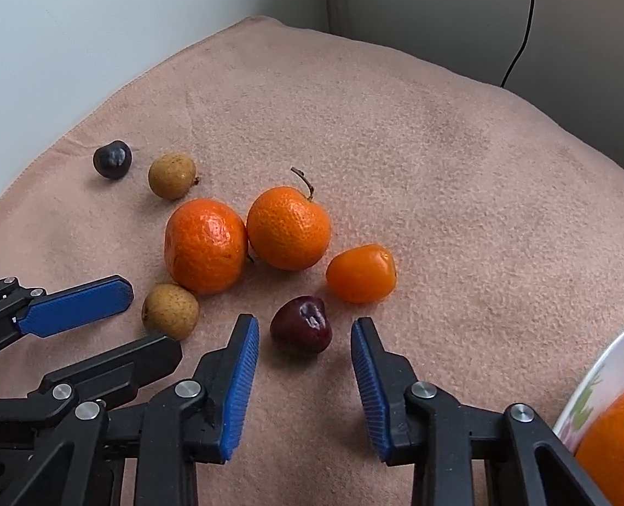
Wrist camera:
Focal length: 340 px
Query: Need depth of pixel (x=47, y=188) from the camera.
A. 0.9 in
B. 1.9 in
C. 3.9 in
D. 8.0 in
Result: D
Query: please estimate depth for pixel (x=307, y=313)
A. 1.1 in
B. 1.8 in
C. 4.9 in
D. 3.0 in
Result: C
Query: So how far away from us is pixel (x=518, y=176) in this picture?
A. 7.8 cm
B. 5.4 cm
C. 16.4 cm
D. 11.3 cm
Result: C
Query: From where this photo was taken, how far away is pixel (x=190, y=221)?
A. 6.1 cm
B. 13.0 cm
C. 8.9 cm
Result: B
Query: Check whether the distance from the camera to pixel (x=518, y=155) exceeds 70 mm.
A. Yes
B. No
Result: A
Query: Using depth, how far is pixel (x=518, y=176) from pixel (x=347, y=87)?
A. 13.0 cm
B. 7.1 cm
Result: A
